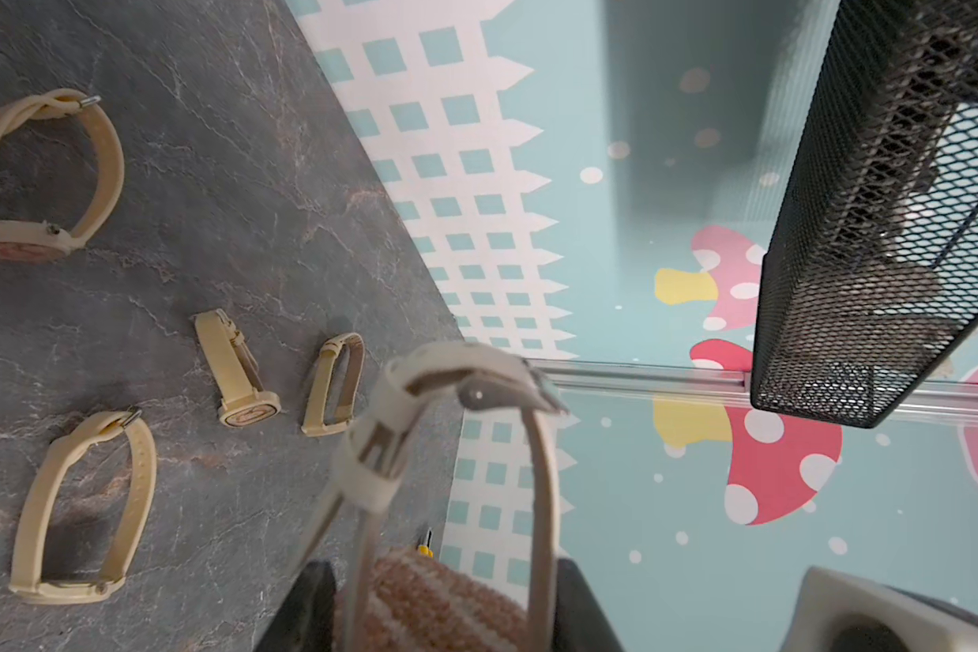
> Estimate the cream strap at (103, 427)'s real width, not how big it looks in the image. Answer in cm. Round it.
~5 cm
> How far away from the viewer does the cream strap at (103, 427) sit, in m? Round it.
~0.23 m
